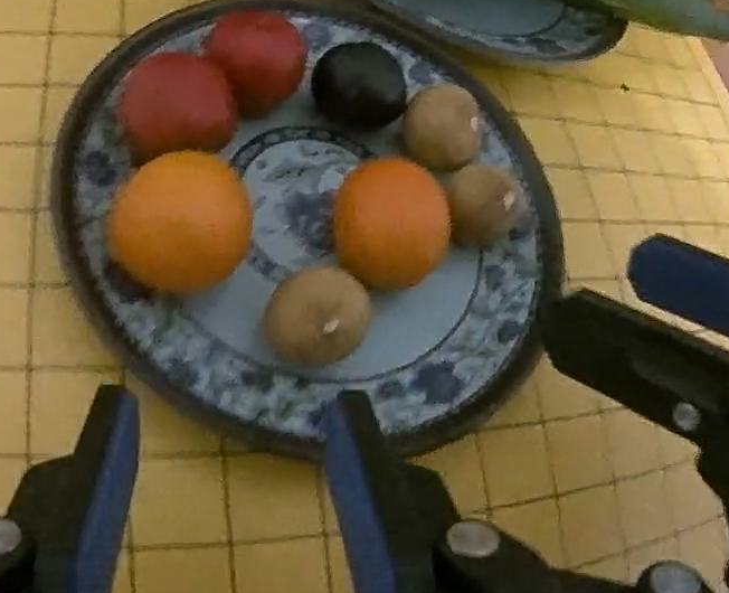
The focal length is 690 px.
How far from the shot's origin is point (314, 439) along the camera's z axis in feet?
0.521

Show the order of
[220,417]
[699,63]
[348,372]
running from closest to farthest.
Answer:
1. [220,417]
2. [348,372]
3. [699,63]

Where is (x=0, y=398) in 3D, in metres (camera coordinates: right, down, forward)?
(-0.086, 0.027, 0.147)

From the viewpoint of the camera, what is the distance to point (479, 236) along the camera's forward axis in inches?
7.75

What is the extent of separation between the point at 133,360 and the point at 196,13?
4.44 inches

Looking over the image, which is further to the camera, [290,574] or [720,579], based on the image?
[720,579]

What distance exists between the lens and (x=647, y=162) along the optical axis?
0.869 ft

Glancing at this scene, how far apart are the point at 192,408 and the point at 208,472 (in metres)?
0.022

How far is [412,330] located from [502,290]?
0.107 feet

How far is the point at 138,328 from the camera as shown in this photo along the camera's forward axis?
0.156 metres

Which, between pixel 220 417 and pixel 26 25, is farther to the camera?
pixel 26 25

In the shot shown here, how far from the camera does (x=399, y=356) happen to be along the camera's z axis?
0.605ft

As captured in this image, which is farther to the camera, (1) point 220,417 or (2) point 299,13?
(2) point 299,13

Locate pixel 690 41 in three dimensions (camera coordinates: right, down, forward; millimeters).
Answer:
(184, -130, 326)

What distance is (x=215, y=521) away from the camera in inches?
6.12

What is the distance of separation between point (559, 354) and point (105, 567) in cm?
9.8

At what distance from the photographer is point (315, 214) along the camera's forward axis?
0.635 feet

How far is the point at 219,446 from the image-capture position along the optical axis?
163 mm

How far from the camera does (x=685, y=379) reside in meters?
0.120

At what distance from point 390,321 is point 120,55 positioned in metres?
0.108

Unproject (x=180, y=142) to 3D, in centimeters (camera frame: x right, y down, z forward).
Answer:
(-4.5, -3.8, 16.2)

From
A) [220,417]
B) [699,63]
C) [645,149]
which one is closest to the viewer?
[220,417]

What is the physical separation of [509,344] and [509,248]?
0.106ft
